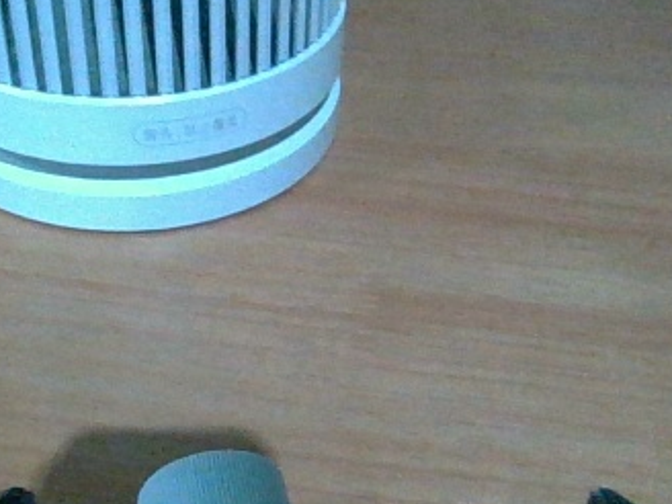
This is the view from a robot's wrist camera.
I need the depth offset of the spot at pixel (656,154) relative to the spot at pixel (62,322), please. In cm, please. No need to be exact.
9 centimetres

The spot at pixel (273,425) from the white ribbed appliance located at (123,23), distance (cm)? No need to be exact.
10 centimetres

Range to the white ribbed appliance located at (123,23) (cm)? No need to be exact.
19 centimetres

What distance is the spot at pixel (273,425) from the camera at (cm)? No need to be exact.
17 centimetres

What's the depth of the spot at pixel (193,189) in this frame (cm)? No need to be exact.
22 centimetres

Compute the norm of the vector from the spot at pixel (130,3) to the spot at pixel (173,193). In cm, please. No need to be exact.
5 centimetres

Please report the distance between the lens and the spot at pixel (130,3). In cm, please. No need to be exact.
19 centimetres

